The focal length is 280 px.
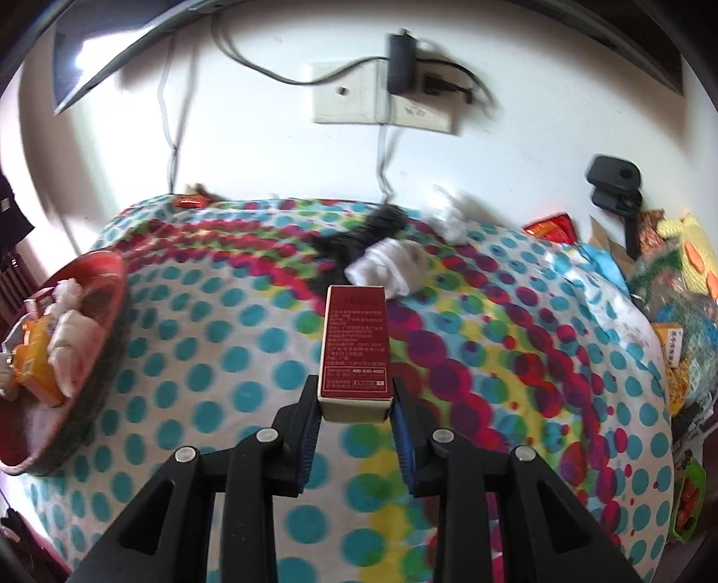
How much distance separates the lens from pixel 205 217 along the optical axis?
1.166 feet

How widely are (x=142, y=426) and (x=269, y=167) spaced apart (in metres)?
0.357

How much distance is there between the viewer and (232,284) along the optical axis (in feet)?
0.825

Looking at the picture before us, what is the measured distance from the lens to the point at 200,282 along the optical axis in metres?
0.256

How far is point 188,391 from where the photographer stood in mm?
173

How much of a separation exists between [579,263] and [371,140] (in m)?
0.318

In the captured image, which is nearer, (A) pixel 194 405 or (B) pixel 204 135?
(A) pixel 194 405

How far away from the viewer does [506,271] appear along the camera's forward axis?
10.50 inches

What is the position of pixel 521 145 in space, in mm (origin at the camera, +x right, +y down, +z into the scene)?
(209, -205, 251)

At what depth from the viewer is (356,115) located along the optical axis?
270 mm

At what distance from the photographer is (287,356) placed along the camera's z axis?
0.648ft

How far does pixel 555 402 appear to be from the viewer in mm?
161

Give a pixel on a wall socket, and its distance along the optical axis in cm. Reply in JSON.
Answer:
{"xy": [350, 94], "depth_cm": 25.1}

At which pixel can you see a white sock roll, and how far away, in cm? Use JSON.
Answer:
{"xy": [388, 267], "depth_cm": 20.9}

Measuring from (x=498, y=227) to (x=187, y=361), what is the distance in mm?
394

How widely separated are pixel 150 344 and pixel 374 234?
23.2cm

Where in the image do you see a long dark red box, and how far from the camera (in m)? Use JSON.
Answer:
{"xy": [357, 345], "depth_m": 0.114}

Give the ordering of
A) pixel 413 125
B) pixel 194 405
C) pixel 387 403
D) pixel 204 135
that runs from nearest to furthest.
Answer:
pixel 387 403
pixel 194 405
pixel 413 125
pixel 204 135

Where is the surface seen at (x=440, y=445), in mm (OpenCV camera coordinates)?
(26, 40, 73)

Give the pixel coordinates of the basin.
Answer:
[103,269]

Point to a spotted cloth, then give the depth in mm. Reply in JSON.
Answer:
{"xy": [251, 359], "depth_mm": 196}
